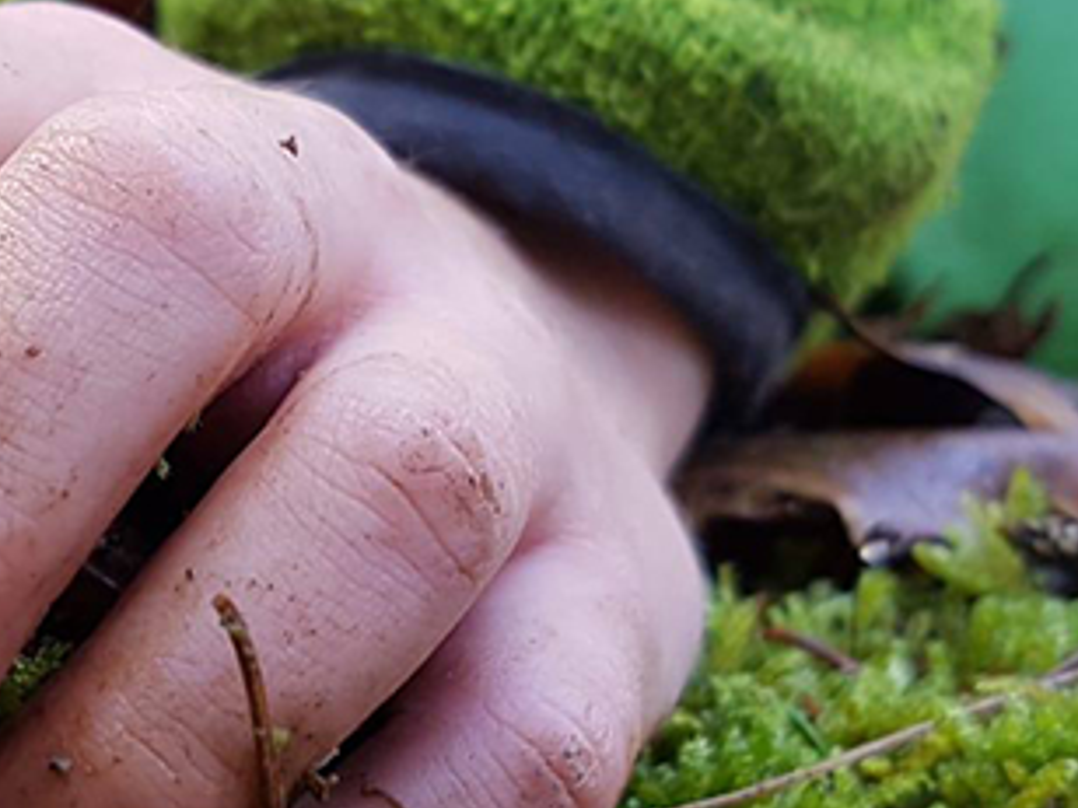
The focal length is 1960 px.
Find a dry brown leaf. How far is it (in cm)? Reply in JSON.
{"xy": [890, 480], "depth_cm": 15.4}
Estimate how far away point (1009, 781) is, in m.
0.115
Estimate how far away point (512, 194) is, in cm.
13.4
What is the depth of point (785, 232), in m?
0.146
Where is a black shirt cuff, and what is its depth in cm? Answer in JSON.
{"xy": [579, 197], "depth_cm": 13.5}
